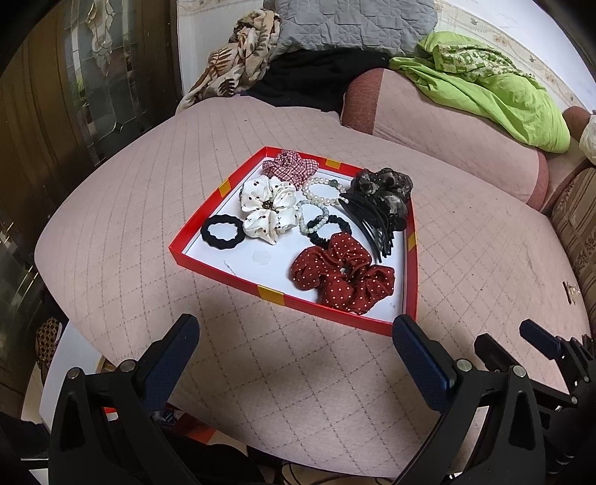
estimated depth of the dark red white-dotted fabric scrunchie at [343, 278] ... 21.1 cm
the white cherry-print scrunchie at [267, 209] depth ... 25.8 cm
distance from the white cherry-print scrunchie at [267, 209] to the dark red white-dotted fabric scrunchie at [343, 278] ... 11.6 cm
the dark sheer scrunchie at [384, 188] vs point [273, 358] farther ... the dark sheer scrunchie at [384, 188]
